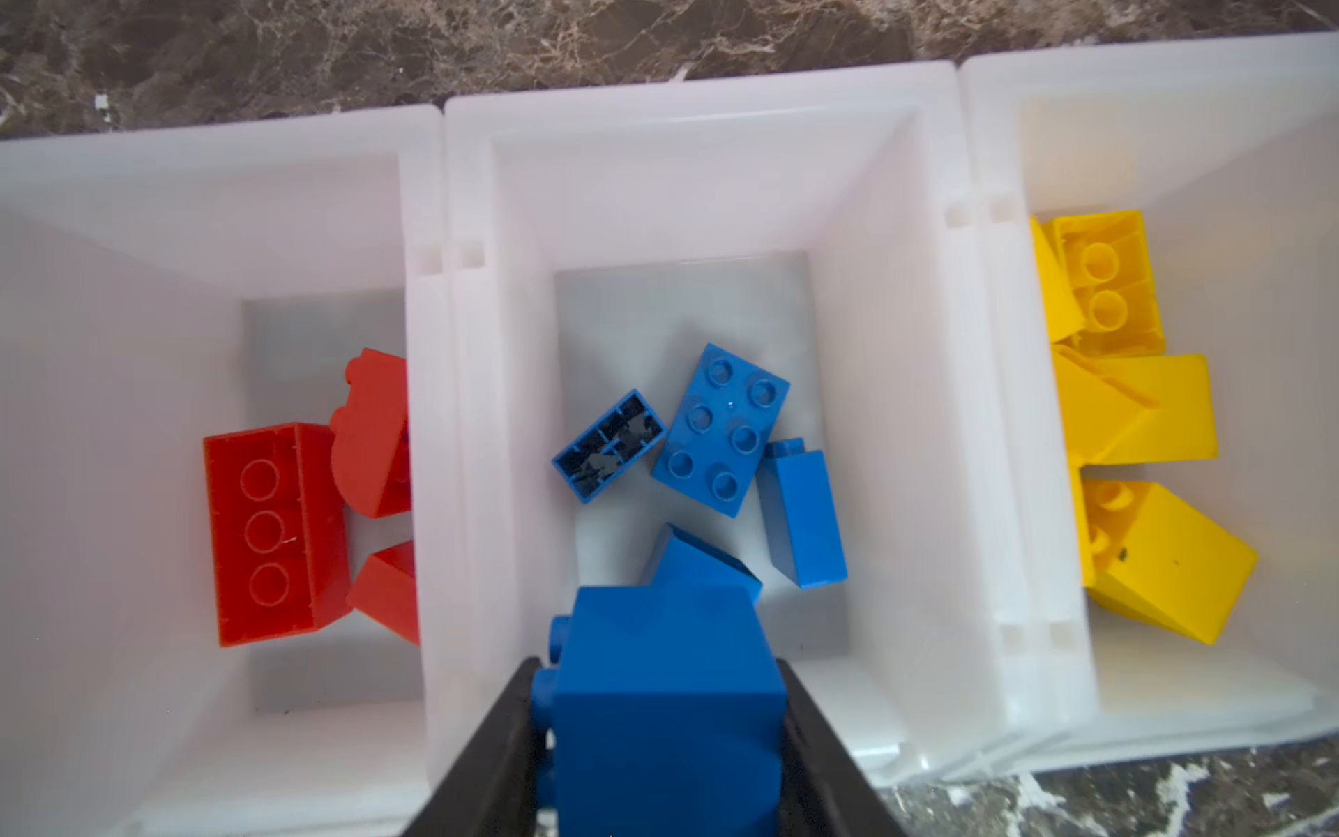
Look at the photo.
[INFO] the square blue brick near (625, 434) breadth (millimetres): 16
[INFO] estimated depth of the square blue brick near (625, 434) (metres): 0.14
